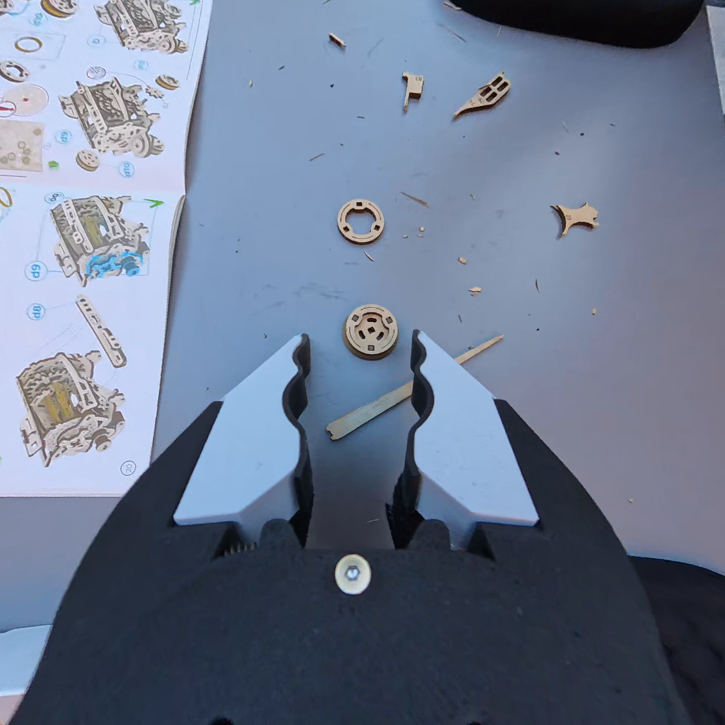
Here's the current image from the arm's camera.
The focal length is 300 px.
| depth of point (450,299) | 0.166 metres |
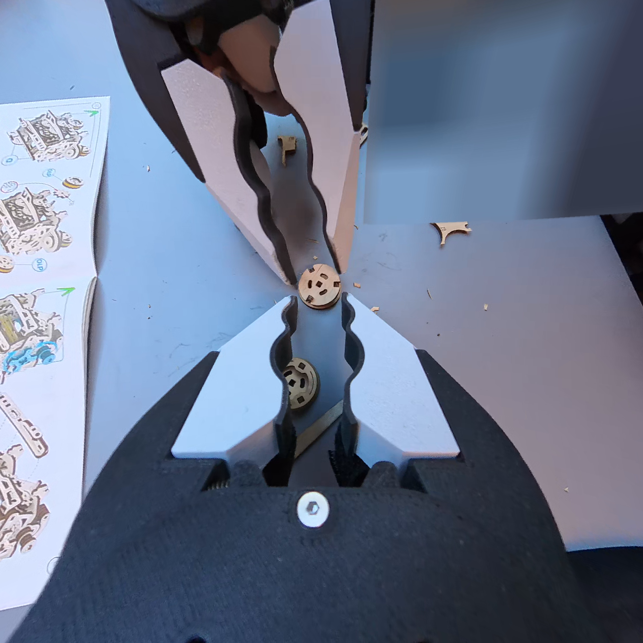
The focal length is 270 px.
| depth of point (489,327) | 0.161 metres |
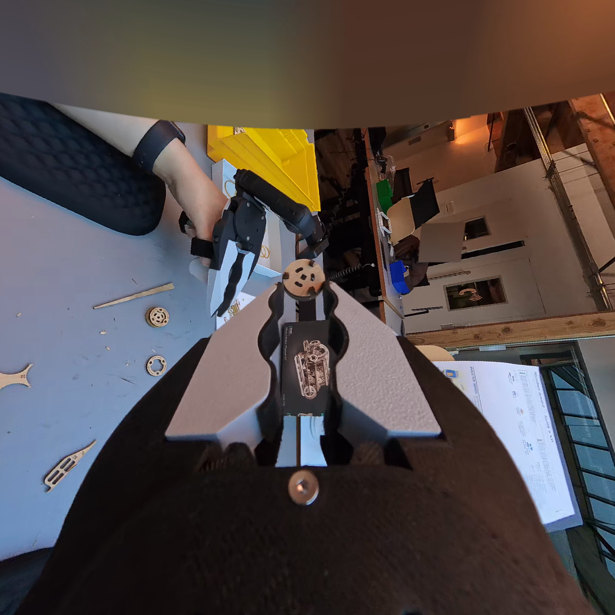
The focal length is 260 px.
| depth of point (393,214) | 2.284 metres |
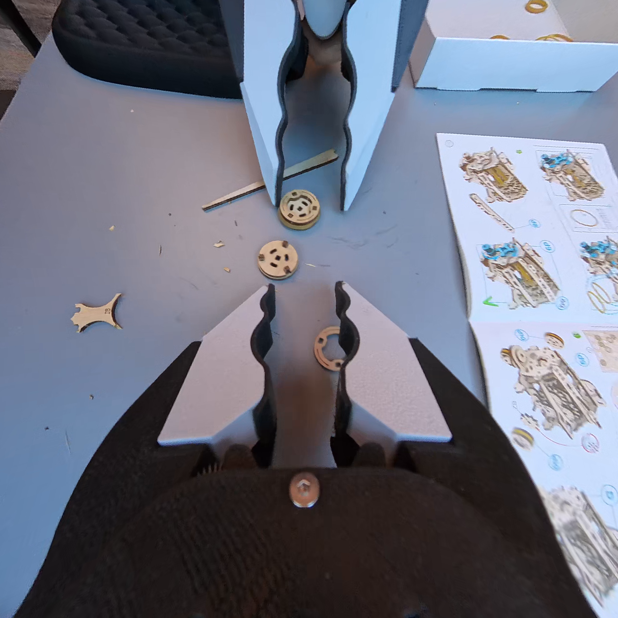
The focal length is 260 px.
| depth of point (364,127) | 0.144 metres |
